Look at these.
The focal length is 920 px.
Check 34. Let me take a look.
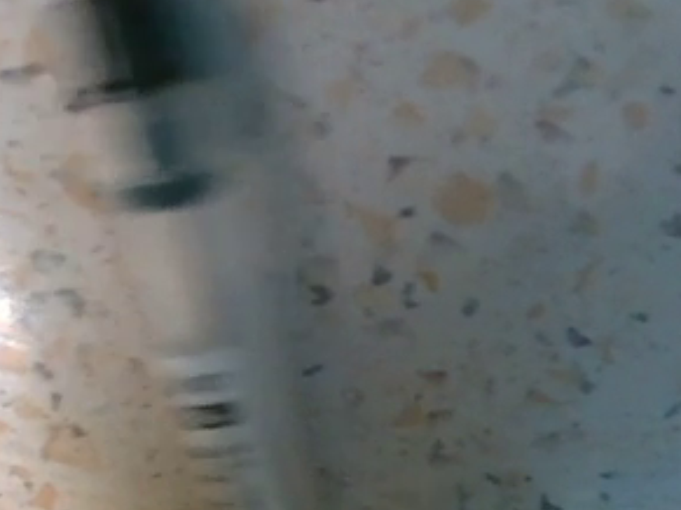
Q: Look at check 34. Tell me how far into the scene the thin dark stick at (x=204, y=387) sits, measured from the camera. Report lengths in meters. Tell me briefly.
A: Approximately 0.073 m.
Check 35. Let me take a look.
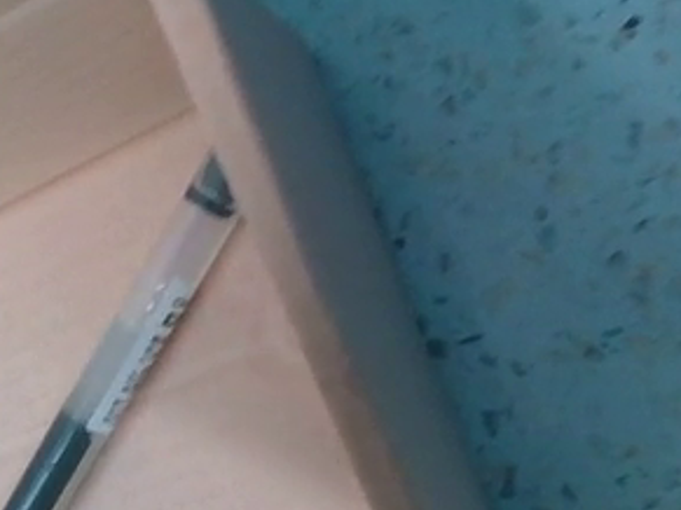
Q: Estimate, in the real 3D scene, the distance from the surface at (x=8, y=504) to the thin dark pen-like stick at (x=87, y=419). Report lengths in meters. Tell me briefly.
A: Roughly 0.021 m in a straight line.
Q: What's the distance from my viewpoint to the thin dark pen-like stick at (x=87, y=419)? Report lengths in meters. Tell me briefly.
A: 0.145 m.
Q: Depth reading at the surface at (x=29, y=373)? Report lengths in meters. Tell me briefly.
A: Somewhere near 0.149 m.
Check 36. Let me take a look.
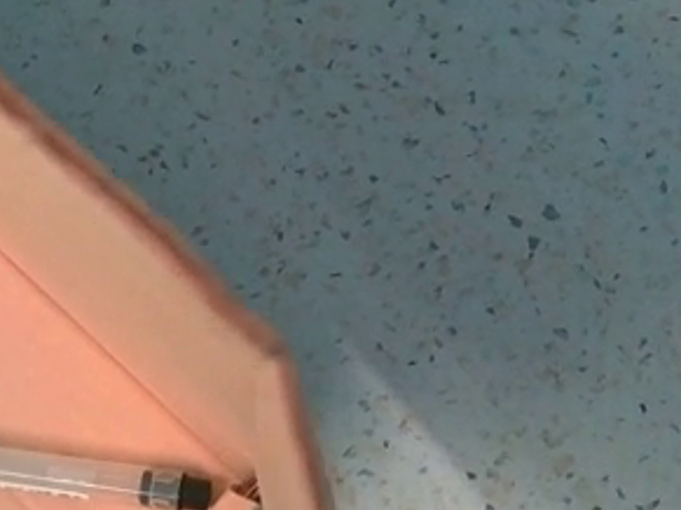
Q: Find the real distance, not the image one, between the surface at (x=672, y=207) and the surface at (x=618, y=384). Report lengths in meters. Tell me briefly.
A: Looks like 0.047 m.
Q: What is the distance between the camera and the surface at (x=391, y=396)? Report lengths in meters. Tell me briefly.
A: Roughly 0.214 m from the viewpoint.
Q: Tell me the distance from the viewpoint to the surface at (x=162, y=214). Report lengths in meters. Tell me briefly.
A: About 0.221 m from the camera.
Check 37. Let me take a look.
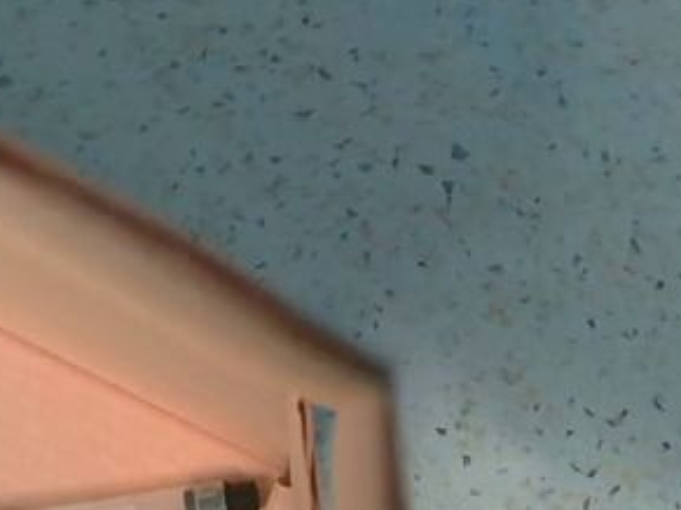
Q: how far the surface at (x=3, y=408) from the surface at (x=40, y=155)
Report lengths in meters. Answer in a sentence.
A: My estimate is 0.060 m.
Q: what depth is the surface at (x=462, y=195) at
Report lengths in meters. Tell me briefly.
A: About 0.222 m from the camera.
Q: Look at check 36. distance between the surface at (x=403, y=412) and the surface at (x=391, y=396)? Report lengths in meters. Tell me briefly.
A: About 0.005 m apart.
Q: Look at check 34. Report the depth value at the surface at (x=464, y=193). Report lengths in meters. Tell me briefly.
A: Around 0.073 m.
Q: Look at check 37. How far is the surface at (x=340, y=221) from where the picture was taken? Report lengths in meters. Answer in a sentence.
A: I'd say 0.218 m.
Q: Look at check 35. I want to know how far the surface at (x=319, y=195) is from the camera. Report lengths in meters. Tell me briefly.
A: Looks like 0.108 m.
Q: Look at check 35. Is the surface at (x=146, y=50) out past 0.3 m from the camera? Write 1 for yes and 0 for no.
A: 0
